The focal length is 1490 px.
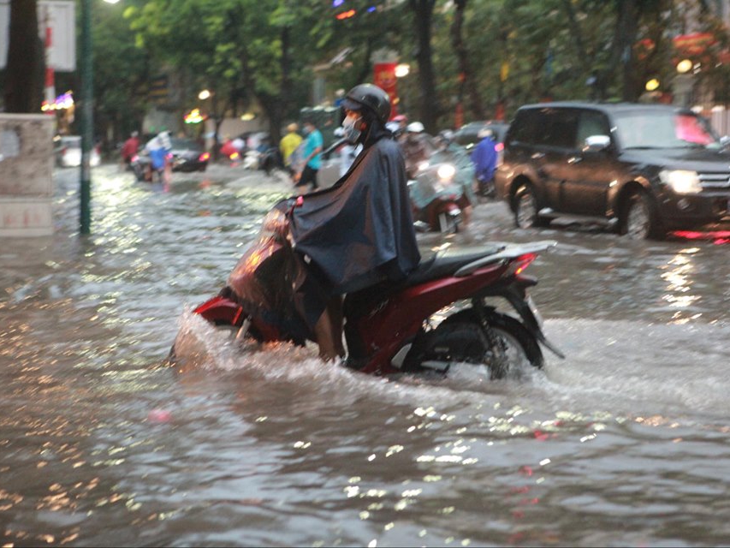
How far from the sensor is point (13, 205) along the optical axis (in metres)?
20.9

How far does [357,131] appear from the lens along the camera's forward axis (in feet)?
27.2

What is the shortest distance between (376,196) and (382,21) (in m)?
29.6

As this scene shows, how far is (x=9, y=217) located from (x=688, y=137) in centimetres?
942

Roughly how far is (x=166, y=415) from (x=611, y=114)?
13.5 m

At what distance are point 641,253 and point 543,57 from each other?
22.6m

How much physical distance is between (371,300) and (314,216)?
0.57 m

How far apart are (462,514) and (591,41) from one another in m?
33.1

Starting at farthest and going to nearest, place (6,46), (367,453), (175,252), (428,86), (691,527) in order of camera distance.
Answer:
(428,86), (6,46), (175,252), (367,453), (691,527)

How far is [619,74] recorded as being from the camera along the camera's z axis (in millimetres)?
36460

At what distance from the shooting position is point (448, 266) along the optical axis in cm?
798

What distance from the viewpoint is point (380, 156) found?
812 centimetres

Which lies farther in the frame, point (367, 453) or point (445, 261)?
point (445, 261)

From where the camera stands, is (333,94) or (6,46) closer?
(6,46)

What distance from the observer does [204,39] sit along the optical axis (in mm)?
66698

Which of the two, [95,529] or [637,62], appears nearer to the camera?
[95,529]

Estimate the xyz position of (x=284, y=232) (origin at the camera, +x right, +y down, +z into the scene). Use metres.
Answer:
(-0.45, -0.23, 8.38)

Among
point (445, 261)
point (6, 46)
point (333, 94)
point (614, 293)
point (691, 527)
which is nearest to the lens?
point (691, 527)

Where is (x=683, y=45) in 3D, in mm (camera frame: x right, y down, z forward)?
(8026, -5750, 37520)

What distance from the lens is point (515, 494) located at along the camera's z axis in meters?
5.91

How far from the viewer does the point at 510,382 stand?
26.6 feet

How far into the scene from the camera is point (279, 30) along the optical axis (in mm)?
61193

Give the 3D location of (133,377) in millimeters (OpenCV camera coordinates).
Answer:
(-1402, 626, 9033)
